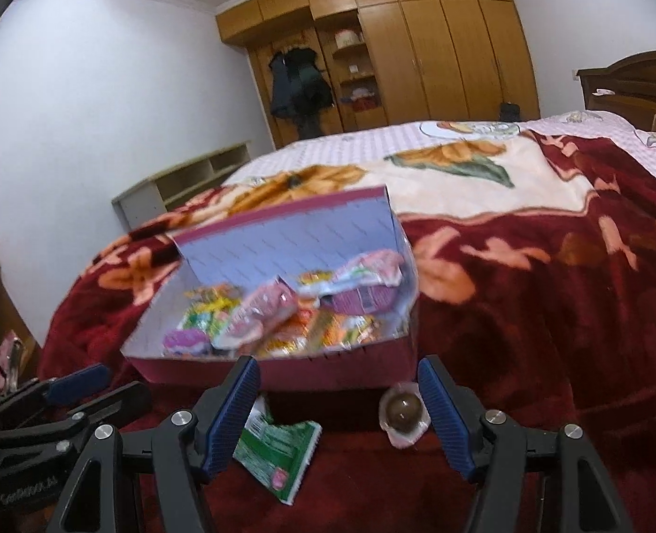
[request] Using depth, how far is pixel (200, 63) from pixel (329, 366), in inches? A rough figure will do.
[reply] 119in
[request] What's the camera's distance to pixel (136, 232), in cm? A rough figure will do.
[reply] 52cm
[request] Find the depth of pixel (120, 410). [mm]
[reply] 103mm
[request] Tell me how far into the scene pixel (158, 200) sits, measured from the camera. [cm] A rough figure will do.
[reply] 131cm
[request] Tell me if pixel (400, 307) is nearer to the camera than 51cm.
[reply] yes
